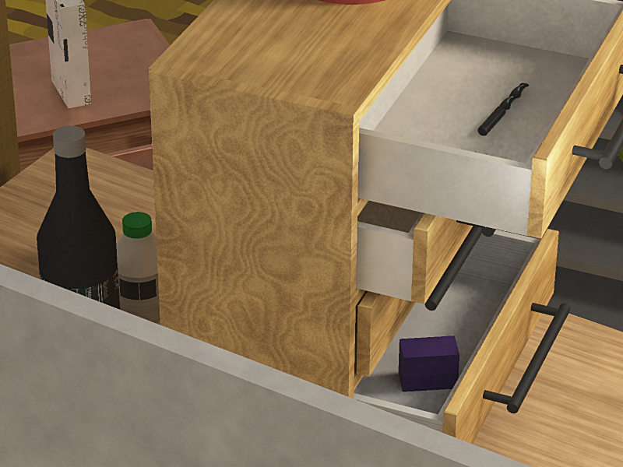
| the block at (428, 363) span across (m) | 0.06 |
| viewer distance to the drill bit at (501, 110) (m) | 1.83 |
